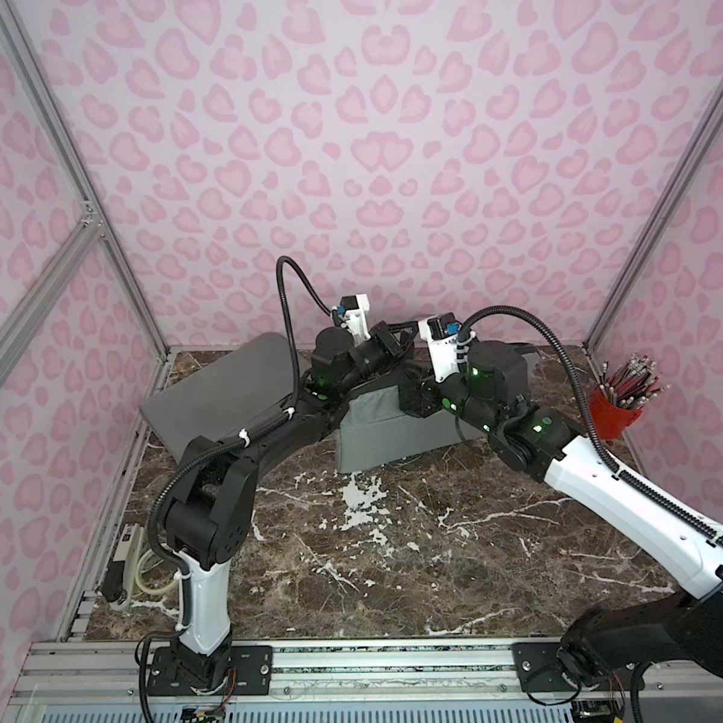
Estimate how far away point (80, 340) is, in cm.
93.3
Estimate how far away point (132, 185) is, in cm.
93.2
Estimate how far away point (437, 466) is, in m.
1.003
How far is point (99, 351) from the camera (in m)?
1.003
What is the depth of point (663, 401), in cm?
100.8
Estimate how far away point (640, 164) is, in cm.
90.3
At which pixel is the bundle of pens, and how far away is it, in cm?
(636, 369), 93.4 cm
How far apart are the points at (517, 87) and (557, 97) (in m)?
0.078
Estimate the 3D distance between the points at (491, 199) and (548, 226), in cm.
15.5
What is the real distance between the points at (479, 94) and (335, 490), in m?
0.812
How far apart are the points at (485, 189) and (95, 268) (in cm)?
85.6
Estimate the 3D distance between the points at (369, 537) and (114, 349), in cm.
72.4
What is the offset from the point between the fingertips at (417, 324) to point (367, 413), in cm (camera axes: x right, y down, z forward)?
-9.3, 16.1, -4.4
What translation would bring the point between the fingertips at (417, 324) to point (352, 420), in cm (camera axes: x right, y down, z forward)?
-12.0, 17.3, -3.8
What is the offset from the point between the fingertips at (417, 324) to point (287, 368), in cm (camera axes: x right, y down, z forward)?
-22.0, 8.5, -12.8
